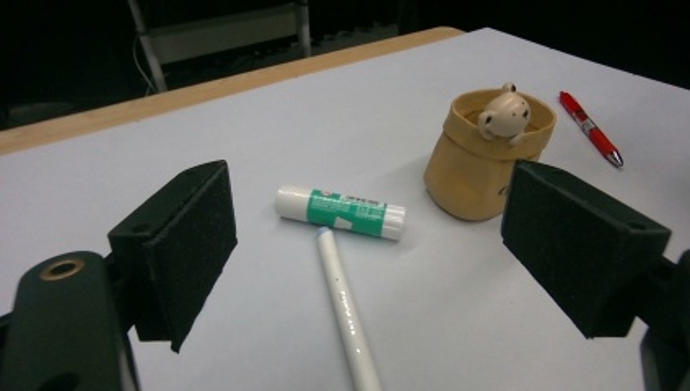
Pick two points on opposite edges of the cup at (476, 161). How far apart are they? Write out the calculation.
Real size ≈ 10.0 cm
Edges: (447, 213), (516, 93)
Apparent size = √((516 − 447)² + (213 − 93)²) = 138 px
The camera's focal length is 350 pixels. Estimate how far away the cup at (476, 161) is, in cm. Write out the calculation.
Distance from the camera = focal length × real size ÷ apparent size = 350 × 10.0 ÷ 138 = 25.4 cm
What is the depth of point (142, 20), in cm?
139.5
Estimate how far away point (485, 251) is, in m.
0.256
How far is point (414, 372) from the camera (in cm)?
19.3
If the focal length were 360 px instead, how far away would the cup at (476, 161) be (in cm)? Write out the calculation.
Distance from the camera = focal length × real size ÷ apparent size = 360 × 10.0 ÷ 138 = 26.1 cm
